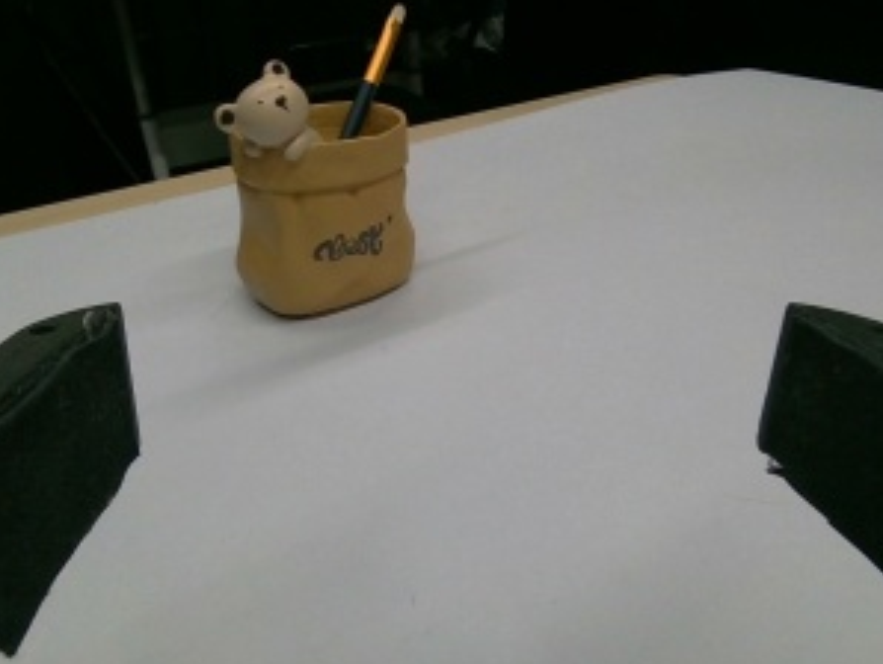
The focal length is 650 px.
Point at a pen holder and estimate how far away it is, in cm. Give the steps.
Position in the image: (327, 244)
Opposite edges: (240, 214), (403, 203)
Span in the image = sqrt((403 - 240)**2 + (214 - 203)**2) = 163 px
True span ~ 7.1 cm
Depth = focal length * true span / span in the image = 650 * 7.1 / 163 = 28.3 cm
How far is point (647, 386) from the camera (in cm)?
24.2
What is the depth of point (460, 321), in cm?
28.6
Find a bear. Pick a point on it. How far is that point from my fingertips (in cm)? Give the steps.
Where the fingertips would meet: pixel (460, 337), depth ~ 11.2 cm
Bear: pixel (265, 117), depth ~ 23.8 cm
Forward = object depth - fingertip depth = 23.8 - 11.2 = 12.6 cm
Right of the fingertips ~ -6.1 cm
Down from the fingertips ~ -8.0 cm
Straight-line distance = sqrt(forward**2 + right**2 + down**2) = sqrt(12.6**2 + (-6.1)**2 + (-8.0)**2) = 16.1 cm
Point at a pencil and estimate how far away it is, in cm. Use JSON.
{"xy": [357, 114], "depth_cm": 29.9}
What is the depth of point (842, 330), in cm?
8.3
